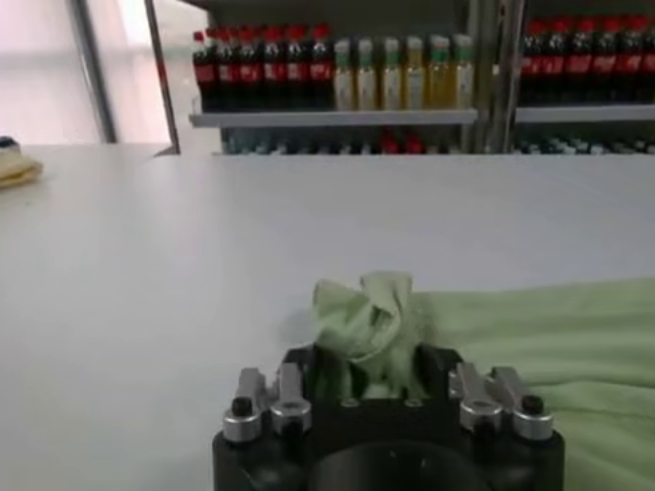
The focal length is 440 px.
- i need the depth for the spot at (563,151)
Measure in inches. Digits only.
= 53.5
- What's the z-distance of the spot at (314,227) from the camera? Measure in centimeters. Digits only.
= 40.0
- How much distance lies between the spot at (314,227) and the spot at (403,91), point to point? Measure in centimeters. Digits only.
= 106.2
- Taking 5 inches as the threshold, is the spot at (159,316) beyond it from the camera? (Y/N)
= Y
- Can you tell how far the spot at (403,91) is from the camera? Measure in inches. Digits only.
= 52.4
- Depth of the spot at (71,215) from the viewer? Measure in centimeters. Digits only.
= 44.9
